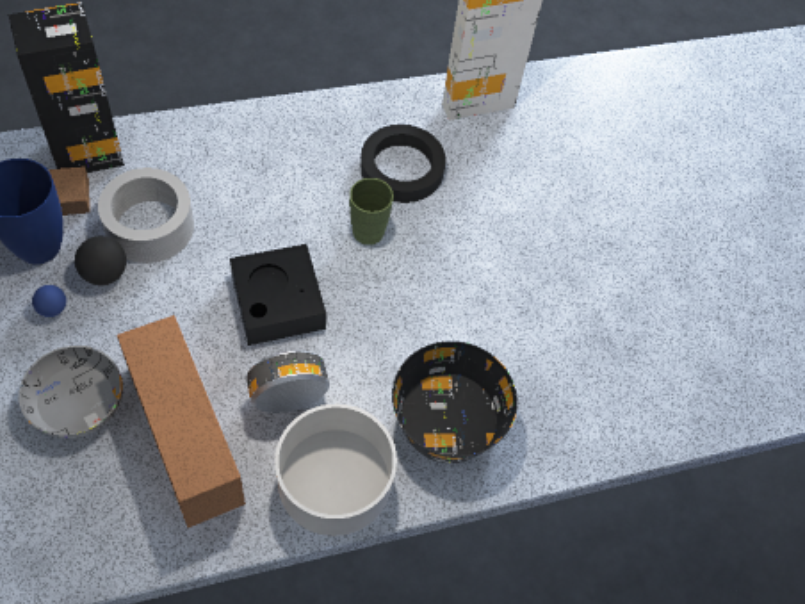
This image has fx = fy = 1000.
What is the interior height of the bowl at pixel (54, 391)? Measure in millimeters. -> ~24 mm
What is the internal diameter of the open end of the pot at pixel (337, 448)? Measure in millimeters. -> ~116 mm
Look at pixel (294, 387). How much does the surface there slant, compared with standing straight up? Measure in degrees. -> ~2 degrees
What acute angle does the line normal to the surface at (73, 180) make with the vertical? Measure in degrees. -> ~0 degrees
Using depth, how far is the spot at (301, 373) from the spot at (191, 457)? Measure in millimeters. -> ~139 mm
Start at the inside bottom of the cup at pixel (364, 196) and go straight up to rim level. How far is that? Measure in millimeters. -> ~71 mm
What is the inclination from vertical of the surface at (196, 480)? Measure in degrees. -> ~90 degrees
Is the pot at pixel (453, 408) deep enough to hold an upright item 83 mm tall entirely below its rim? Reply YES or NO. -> NO
